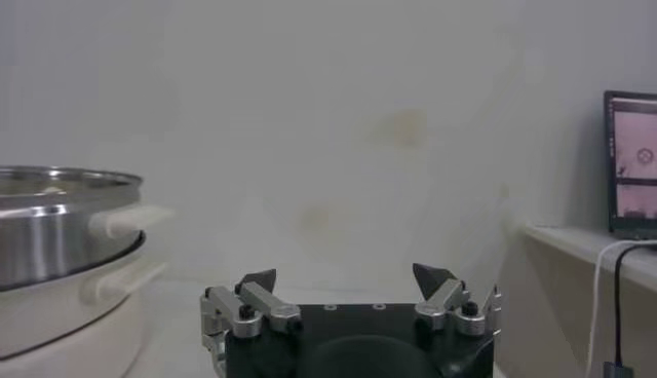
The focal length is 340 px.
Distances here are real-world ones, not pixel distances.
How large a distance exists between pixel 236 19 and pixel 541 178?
25.23 inches

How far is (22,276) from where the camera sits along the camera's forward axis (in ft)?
0.888

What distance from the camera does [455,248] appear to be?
0.662 metres

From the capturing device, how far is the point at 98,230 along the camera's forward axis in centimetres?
31.5

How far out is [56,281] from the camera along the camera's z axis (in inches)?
11.36

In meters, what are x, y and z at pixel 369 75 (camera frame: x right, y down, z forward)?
(0.067, -0.215, 0.623)

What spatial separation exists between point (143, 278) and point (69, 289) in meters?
0.061

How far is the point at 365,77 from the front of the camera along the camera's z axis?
0.624m

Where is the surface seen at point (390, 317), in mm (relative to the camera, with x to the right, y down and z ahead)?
(27, 57, 155)

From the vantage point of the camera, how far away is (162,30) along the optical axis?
2.029ft

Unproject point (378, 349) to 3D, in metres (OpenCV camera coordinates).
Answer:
(0.017, 0.059, 0.128)

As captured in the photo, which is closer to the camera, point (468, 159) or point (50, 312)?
point (50, 312)

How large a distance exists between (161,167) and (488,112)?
0.621 meters

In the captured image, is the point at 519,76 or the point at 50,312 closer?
the point at 50,312

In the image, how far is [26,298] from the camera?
0.898ft

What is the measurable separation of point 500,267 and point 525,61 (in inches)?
15.35

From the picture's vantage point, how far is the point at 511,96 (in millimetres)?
625

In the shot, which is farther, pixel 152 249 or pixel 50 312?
pixel 152 249

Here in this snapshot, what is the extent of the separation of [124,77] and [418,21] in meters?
0.549

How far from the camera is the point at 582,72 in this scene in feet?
2.027

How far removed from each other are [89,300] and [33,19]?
59.8 centimetres
